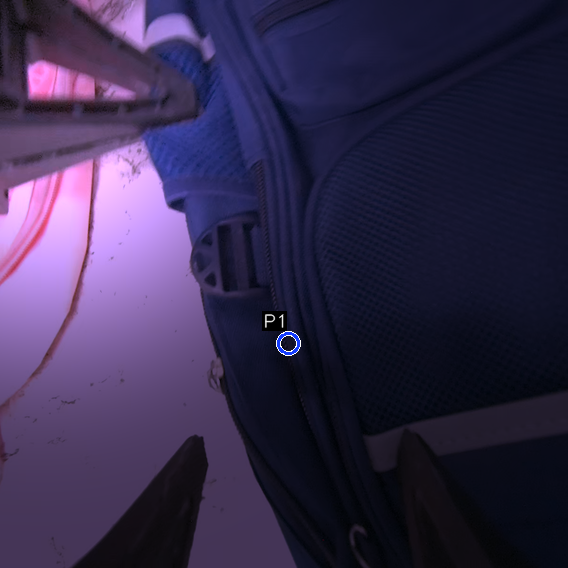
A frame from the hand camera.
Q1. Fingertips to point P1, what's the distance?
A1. approximately 3.9 centimeters

